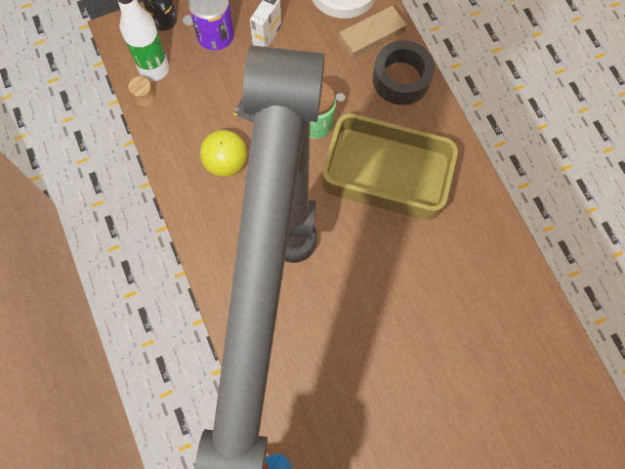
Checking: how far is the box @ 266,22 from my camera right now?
1.21 meters
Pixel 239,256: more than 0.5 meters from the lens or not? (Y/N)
Y
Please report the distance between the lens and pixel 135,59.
1.20 meters
